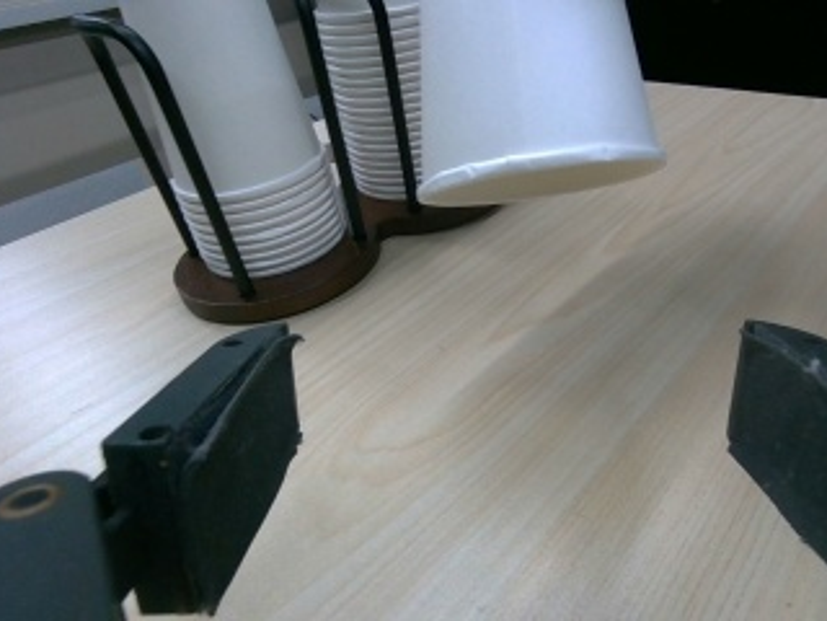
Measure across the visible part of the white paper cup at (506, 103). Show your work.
Physical size ≈ 6.5 cm
Endpoints: (425, 103), (647, 103)
Size in the image = 647 - 425 = 222 px
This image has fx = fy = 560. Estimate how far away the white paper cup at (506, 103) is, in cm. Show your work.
Depth = focal length · physical size / size in the image = 560 · 6.5 / 222 = 16.4 cm
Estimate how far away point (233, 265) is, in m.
0.246
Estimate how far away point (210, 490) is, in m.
0.068
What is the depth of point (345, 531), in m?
0.167
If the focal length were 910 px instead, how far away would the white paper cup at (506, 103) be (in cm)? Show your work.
Depth = focal length · physical size / size in the image = 910 · 6.5 / 222 = 26.6 cm
